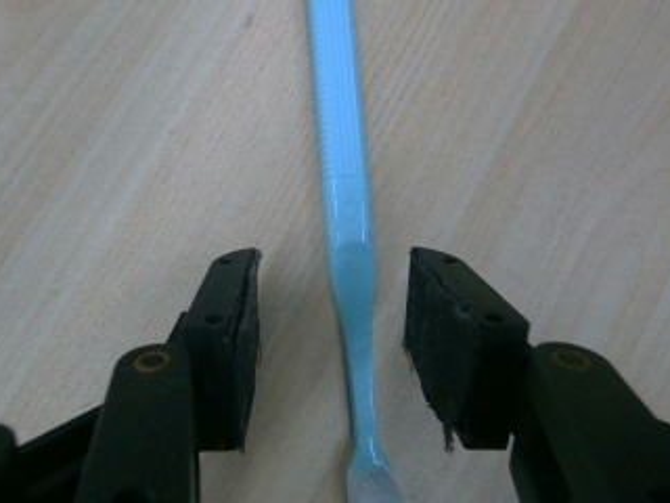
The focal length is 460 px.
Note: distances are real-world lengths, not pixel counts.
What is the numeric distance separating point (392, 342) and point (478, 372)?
57 millimetres

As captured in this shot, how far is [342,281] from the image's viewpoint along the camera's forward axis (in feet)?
0.395

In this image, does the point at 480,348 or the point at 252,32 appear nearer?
the point at 480,348

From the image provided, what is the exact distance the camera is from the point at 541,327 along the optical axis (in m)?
0.133

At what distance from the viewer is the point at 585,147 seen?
5.42 inches

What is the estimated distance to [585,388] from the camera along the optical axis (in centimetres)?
6.3

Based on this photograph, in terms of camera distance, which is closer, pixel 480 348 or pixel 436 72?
pixel 480 348

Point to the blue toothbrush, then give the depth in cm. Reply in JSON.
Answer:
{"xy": [346, 210], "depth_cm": 12.0}

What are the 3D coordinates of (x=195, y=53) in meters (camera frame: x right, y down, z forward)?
(-0.039, -0.055, 0.124)

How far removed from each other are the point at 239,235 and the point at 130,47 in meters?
0.061

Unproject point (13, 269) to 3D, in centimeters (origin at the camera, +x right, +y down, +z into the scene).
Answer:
(-8.6, 0.5, 11.5)

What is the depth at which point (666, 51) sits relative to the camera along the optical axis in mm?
143

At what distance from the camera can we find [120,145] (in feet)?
0.393

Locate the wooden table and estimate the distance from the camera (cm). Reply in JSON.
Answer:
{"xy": [11, 158], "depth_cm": 11.6}

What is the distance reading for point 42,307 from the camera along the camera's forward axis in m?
0.115

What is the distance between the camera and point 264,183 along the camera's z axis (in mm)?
125

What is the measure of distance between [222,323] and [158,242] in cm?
6.1

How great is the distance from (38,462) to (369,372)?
0.267 feet
